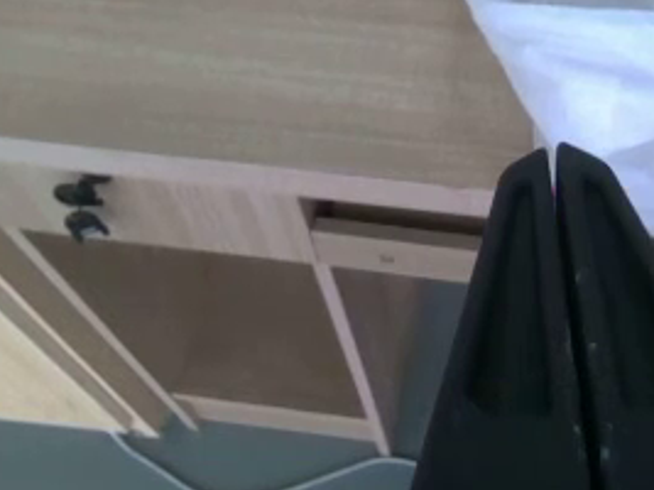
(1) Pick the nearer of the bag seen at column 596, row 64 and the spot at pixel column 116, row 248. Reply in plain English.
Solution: Between the spot at pixel column 116, row 248 and the bag seen at column 596, row 64, the nearer to the camera turns out to be the bag seen at column 596, row 64.
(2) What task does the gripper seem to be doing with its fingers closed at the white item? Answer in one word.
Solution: Grasping
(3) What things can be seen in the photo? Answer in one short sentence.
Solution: A wooden desk with a drawer and an open compartment, a black gripper, a white sheet-like item, two small black objects on the desk's front and a pale cable on the floor.
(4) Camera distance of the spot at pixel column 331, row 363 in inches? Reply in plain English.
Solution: The camera's distance to the spot at pixel column 331, row 363 comes out to 41.7in.
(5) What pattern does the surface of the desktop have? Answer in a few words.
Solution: A light wood grain
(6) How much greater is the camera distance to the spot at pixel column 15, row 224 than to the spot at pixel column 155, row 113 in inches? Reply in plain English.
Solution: Along the optical axis, the spot at pixel column 15, row 224 is offset behind the spot at pixel column 155, row 113 by 5.5in.
